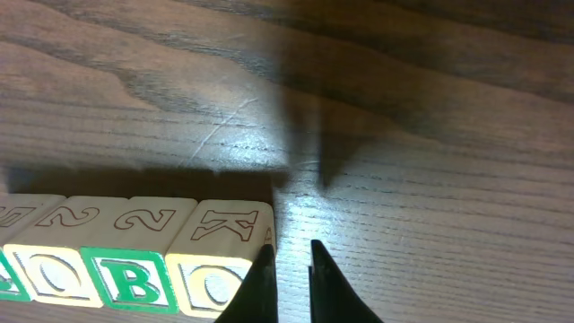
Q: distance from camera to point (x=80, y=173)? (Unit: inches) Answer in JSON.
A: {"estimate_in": 4.7}
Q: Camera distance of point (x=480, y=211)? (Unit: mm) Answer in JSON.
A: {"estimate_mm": 104}
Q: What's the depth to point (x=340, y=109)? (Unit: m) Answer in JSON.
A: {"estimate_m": 0.094}
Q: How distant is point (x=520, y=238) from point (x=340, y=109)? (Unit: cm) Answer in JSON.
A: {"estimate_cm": 8.3}
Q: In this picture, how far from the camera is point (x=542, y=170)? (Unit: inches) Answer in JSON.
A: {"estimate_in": 3.7}
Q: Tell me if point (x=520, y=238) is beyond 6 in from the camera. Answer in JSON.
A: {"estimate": false}
